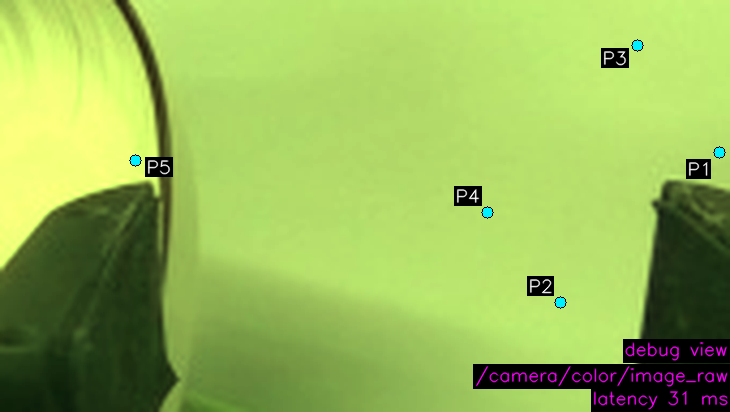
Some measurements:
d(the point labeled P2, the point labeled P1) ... 5 centimetres
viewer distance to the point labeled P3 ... 23 centimetres
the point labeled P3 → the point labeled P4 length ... 6 centimetres
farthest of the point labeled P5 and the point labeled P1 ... the point labeled P1
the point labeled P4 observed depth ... 24 centimetres
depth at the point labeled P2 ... 21 centimetres
